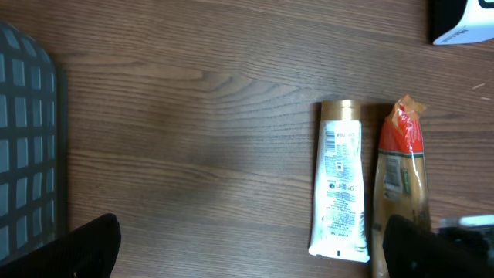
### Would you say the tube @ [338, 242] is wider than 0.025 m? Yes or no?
yes

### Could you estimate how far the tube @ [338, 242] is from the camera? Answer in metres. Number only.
0.321

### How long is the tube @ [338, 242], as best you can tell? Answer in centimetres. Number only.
20.4

